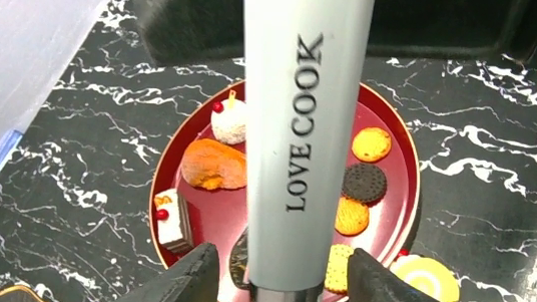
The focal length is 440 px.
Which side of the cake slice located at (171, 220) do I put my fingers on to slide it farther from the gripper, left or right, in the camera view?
right

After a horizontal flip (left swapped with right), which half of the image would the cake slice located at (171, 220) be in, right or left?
right

